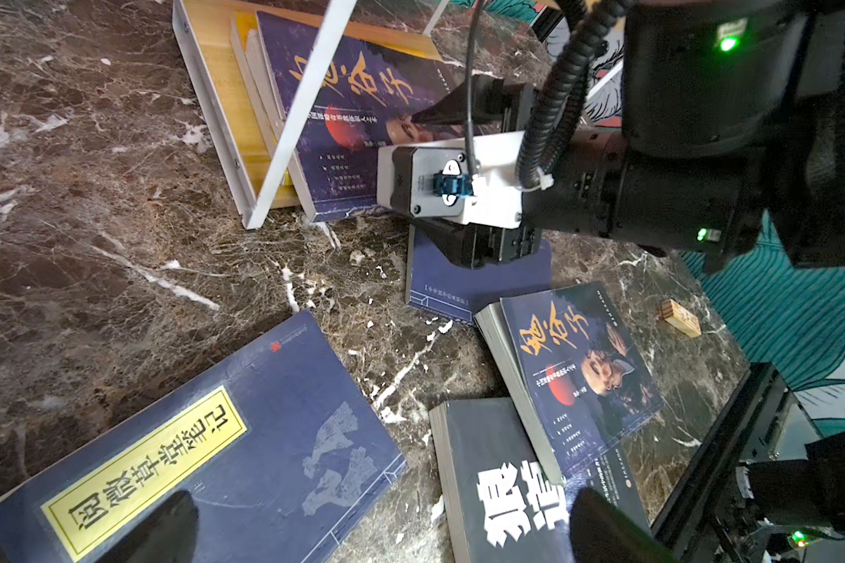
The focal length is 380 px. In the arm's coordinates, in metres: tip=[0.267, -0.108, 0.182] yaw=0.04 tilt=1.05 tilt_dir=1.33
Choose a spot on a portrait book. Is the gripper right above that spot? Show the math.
Portrait book: pixel (348, 115)
Going straight down, the gripper lands at: (256, 520)
Offset right in the image ≈ 0.019 m
Offset up in the image ≈ 0.255 m
Image right, in the arm's axes = (cos(yaw), sin(yaw)) = (cos(0.04), sin(0.04)) = (0.999, 0.040)
Image up, in the arm's axes = (-sin(yaw), cos(yaw)) = (-0.040, 0.999)
Move = offset right × image right + offset up × image up = 0.019 × (0.999, 0.040) + 0.255 × (-0.040, 0.999) = (0.009, 0.256) m
Target = tip + move = (0.267, -0.108) + (0.009, 0.256) = (0.276, 0.148) m
Length of the move = √(0.009² + 0.256²) = 0.256 m
Lined up (within 0.02 m)? 0.256 ≥ 0.02, so no
